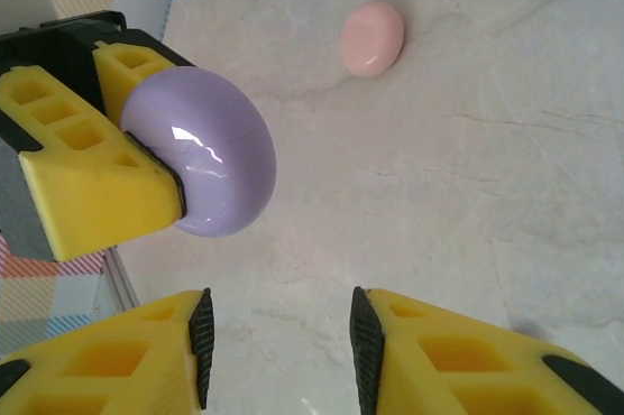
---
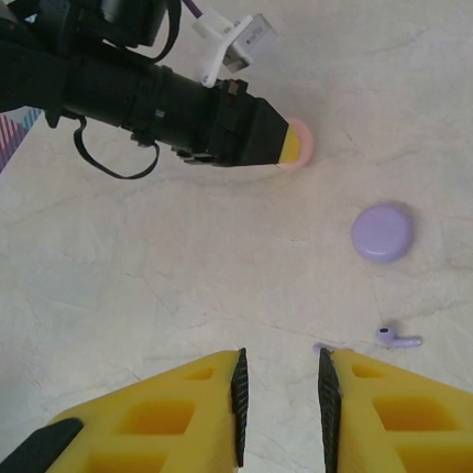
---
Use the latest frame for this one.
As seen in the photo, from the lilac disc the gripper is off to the left.
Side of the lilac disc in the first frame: left.
